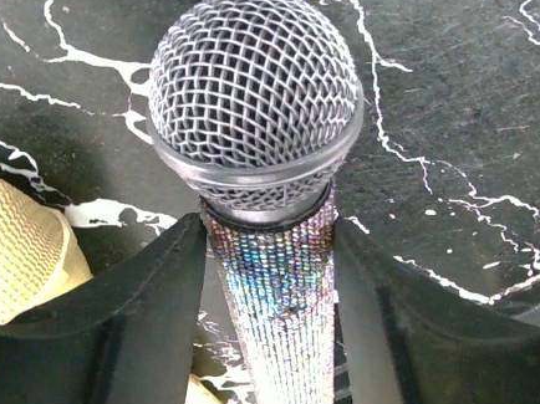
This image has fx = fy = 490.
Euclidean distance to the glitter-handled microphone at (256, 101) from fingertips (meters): 0.060
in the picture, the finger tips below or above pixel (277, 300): above
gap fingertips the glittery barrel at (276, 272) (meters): 0.018
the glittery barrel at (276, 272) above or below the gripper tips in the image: below
